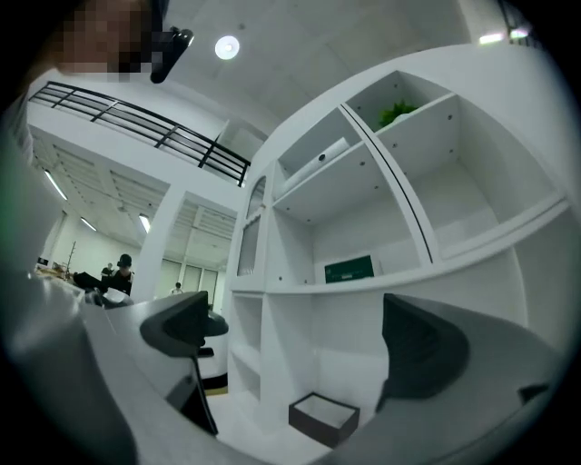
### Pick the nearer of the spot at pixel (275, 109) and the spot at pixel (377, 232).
In the comparison between the spot at pixel (275, 109) and the spot at pixel (377, 232), the closer to the camera is the spot at pixel (377, 232).

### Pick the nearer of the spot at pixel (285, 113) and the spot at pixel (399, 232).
In the comparison between the spot at pixel (285, 113) and the spot at pixel (399, 232), the closer to the camera is the spot at pixel (399, 232).

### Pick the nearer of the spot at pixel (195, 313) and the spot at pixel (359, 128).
In the comparison between the spot at pixel (195, 313) and the spot at pixel (359, 128), the closer to the camera is the spot at pixel (195, 313).

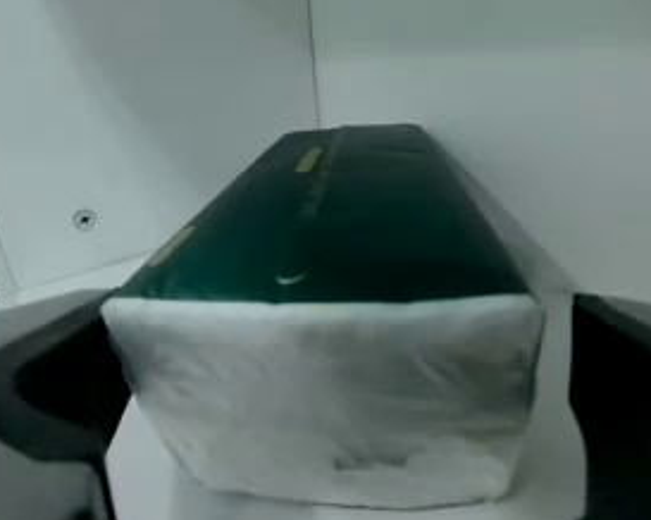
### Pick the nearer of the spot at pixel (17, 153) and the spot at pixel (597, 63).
In the comparison between the spot at pixel (17, 153) and the spot at pixel (597, 63), the closer to the camera is the spot at pixel (597, 63).

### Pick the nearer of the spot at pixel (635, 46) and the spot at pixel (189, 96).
In the comparison between the spot at pixel (635, 46) and the spot at pixel (189, 96), the closer to the camera is the spot at pixel (635, 46).

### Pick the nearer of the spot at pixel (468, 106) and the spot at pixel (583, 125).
In the comparison between the spot at pixel (468, 106) and the spot at pixel (583, 125), the closer to the camera is the spot at pixel (583, 125).

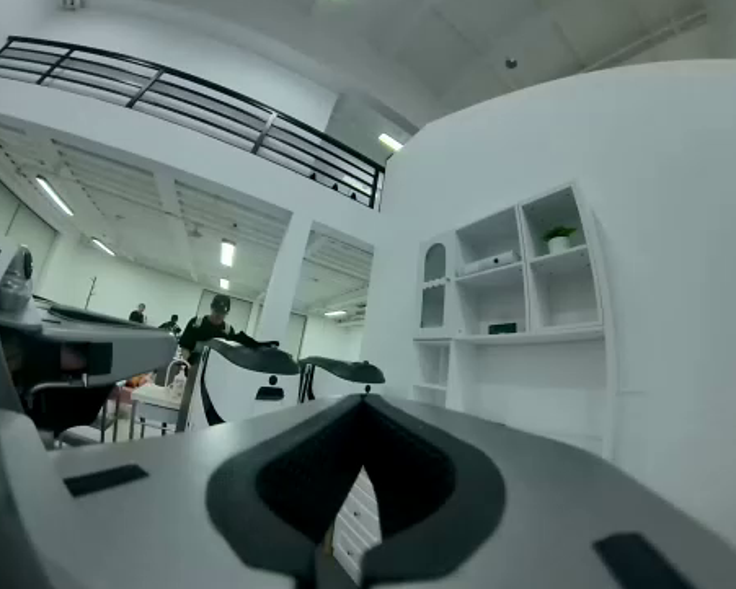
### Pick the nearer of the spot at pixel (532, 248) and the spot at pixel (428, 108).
In the comparison between the spot at pixel (532, 248) and the spot at pixel (428, 108), the closer to the camera is the spot at pixel (532, 248).

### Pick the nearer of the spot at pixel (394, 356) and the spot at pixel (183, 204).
In the comparison between the spot at pixel (394, 356) and the spot at pixel (183, 204), the closer to the camera is the spot at pixel (394, 356).

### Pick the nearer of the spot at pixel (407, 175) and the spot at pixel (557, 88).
In the comparison between the spot at pixel (407, 175) and the spot at pixel (557, 88), the closer to the camera is the spot at pixel (557, 88).

